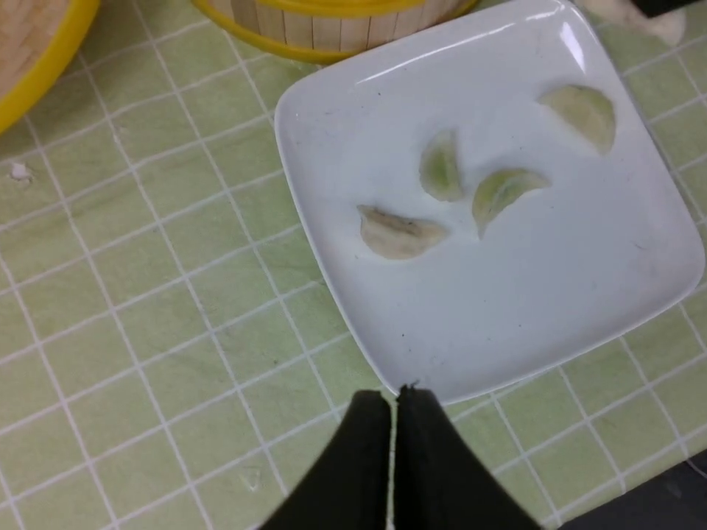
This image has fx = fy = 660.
distance camera pixel (455,410)
[centimetres] Answer in JSON.
Answer: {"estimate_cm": 41.8}
Quick one: depth of pixel (395,358)? [centimetres] Answer in JSON.
Answer: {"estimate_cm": 41.4}
In the actual world, pixel (353,477) is how far from pixel (472,120)? [centimetres] Answer in JSON.
Answer: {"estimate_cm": 39.8}
Find how much deeper pixel (104,229) is than pixel (353,477) in this image. [centimetres] Answer in JSON.
Answer: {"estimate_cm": 34.7}
How far do you reckon pixel (395,358) is from pixel (56,358)? [centimetres] Answer in JSON.
Answer: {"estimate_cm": 20.7}
What depth does the camera see pixel (56,358) at? [centimetres] Answer in JSON.
Answer: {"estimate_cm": 41.4}
What is the true 3D distance from pixel (104,229) to pixel (455,410)? [centimetres] Answer in JSON.
Answer: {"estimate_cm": 25.1}
I'm checking: pixel (472,120) further than 70 centimeters from the camera? Answer in JSON.
Answer: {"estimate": false}
